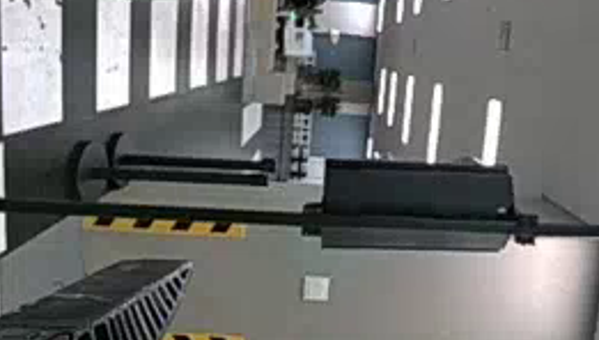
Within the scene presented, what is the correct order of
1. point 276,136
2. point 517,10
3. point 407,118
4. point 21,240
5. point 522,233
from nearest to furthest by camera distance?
point 522,233
point 21,240
point 517,10
point 407,118
point 276,136

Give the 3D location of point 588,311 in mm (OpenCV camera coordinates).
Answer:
(1500, 741, 2455)

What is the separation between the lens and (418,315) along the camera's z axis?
2514mm

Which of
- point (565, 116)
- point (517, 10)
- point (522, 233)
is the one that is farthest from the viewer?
point (517, 10)

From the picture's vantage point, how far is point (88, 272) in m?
2.551

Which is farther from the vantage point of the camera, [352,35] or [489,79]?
[352,35]

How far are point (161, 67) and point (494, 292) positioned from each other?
2.468 m

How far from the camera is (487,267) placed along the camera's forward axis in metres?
2.440

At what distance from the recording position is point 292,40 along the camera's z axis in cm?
831.5

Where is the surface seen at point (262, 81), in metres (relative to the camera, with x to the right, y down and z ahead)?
(-0.461, -1.163, 6.553)

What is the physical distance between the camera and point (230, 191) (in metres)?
2.681

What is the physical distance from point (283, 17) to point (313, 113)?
2.951 metres

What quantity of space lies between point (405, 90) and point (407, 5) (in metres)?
1.551

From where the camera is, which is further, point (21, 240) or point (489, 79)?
point (489, 79)

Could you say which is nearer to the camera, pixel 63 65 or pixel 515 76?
pixel 63 65

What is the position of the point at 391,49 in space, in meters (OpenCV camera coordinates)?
(1.849, -2.428, 9.705)

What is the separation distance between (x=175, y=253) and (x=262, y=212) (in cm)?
96.2

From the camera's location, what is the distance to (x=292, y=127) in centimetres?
1033.7

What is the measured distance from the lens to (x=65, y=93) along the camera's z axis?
2.234 metres

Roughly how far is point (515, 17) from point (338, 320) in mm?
2750

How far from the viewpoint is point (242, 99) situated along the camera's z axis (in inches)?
246.33

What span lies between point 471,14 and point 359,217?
13.062 ft

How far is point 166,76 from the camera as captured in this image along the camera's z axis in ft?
11.471
